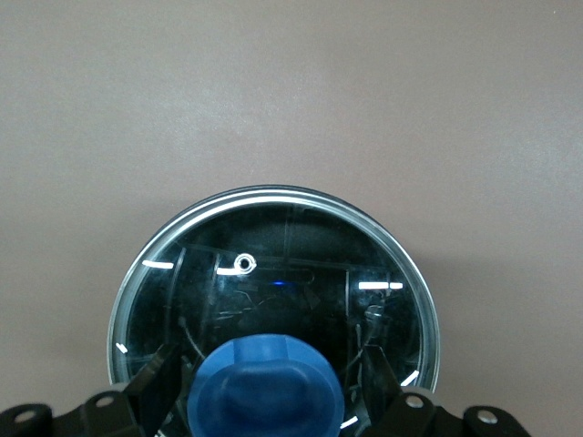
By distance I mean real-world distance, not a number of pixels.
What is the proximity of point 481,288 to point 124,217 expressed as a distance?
27.9cm

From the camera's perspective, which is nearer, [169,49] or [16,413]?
[16,413]

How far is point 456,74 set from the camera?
258 millimetres

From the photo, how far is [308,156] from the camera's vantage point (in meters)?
0.262

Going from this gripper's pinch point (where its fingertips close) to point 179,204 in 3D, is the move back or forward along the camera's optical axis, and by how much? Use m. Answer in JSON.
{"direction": "forward", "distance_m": 0.099}

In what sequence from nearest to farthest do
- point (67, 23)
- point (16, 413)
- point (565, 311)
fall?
point (16, 413), point (67, 23), point (565, 311)

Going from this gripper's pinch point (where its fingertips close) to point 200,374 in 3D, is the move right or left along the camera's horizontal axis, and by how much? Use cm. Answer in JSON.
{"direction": "left", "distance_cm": 2.6}

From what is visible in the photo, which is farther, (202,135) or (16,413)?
(202,135)

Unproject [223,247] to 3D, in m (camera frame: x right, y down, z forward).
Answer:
(-0.035, 0.012, 0.177)

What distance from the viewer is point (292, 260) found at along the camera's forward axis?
0.176 meters

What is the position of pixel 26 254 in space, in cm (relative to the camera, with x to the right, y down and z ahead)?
(-20.3, 2.4, 26.5)

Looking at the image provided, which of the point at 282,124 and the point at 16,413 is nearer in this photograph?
the point at 16,413

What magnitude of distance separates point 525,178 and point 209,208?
237 millimetres

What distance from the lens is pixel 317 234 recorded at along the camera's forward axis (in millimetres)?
177

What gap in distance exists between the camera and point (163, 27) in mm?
253

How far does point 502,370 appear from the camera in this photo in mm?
278

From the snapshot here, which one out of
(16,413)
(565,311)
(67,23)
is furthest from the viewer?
(565,311)

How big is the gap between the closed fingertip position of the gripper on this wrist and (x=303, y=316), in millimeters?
24

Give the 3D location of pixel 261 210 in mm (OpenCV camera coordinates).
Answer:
(-16, -6, 175)

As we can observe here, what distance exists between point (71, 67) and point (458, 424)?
0.311 metres

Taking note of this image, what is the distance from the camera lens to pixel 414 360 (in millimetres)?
188

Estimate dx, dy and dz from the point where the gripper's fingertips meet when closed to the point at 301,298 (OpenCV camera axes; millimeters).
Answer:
(14, -25, 11)

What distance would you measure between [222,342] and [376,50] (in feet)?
0.734

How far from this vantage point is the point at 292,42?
0.255m

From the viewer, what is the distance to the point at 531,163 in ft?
0.868

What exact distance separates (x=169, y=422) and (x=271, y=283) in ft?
0.273

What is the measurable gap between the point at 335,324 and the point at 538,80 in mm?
239
